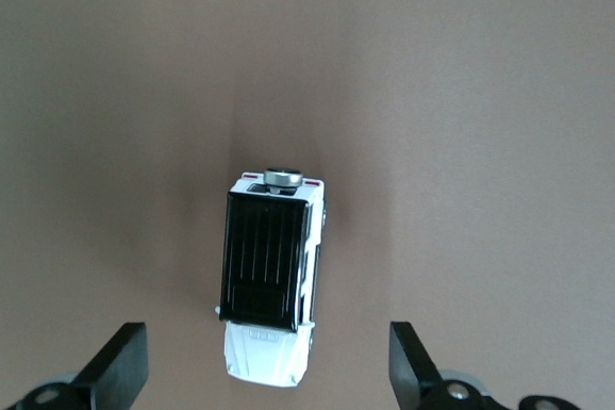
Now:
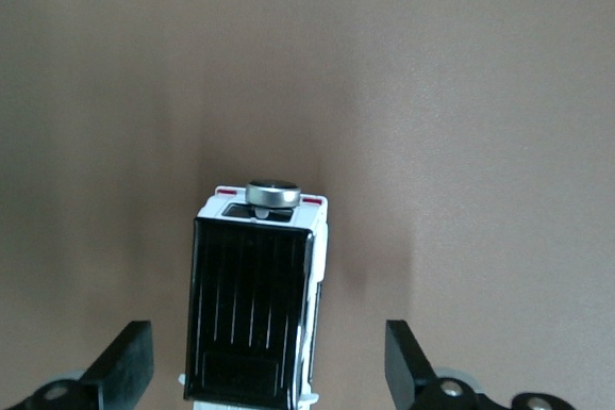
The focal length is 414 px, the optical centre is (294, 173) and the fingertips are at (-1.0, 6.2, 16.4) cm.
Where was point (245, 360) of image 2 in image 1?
[261, 291]
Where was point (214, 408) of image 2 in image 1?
[240, 330]
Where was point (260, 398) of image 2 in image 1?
[272, 319]
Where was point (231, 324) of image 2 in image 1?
[252, 266]
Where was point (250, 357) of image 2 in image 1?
[265, 289]
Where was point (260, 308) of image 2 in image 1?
[272, 255]
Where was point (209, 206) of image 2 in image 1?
[237, 185]
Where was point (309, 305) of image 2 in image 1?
[306, 254]
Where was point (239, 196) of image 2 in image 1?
[259, 179]
